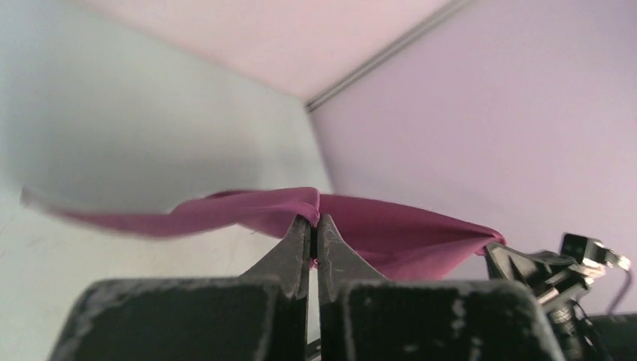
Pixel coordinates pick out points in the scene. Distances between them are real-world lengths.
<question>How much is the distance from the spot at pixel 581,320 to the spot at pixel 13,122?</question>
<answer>32.0 in</answer>
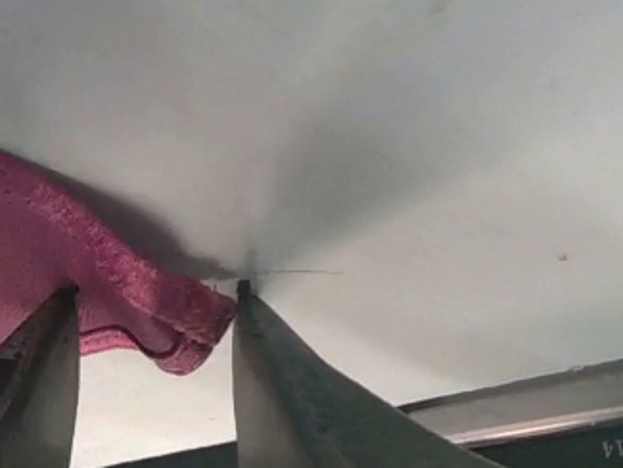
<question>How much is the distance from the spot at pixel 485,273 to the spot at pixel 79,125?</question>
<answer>2.9 in</answer>
